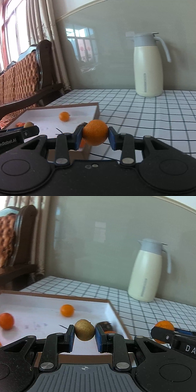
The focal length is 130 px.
**Question:** What distance separates the brown-green kiwi near (84, 329) from the camera?
**Answer:** approximately 5.2in

**Question:** What's the spatial distance between the dark fruit near (105, 325) and the shallow cardboard box near (19, 309)?
**Answer:** approximately 9.5in

**Question:** the depth at the shallow cardboard box near (19, 309)?
**Answer:** approximately 12.5in

**Question:** Say which is more distant from the camera: the dark fruit near (105, 325) or the surface at (156, 239).
**Answer:** the surface at (156, 239)

**Question:** Can you tell me which is farther away, the surface at (120, 255) or the surface at (64, 314)?
**Answer:** the surface at (120, 255)

